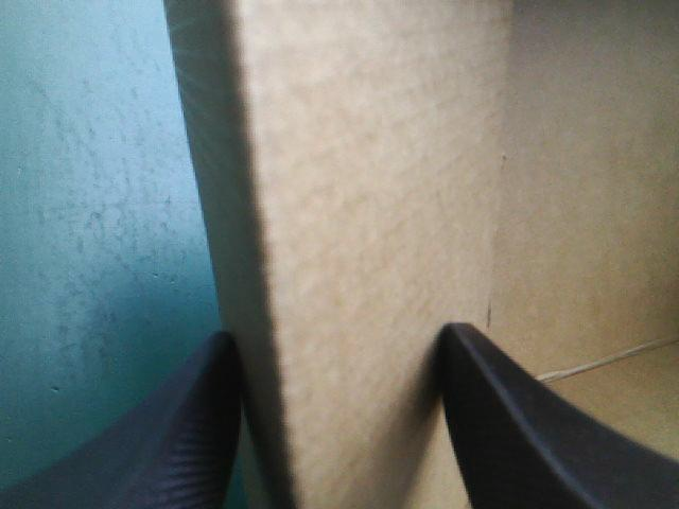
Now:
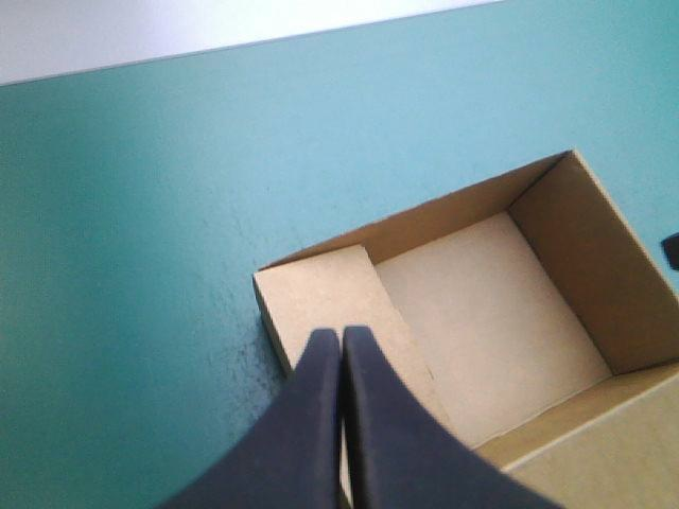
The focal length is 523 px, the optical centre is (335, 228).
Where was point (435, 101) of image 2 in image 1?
out of view
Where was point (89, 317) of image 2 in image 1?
out of view
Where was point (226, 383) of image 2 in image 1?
[62, 257]
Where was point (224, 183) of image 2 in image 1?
out of view
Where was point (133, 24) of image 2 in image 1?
out of view
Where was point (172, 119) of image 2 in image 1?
out of view
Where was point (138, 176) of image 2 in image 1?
out of view
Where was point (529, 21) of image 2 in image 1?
out of view
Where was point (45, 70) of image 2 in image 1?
out of view
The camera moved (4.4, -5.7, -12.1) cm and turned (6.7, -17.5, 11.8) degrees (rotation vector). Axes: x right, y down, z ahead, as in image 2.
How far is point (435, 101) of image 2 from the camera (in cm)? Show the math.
In image 1: out of view, so can't triangulate
Estimated depth ≈ 57.3 cm
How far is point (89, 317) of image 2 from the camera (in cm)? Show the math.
In image 1: out of view, so can't triangulate
Estimated depth ≈ 45.0 cm
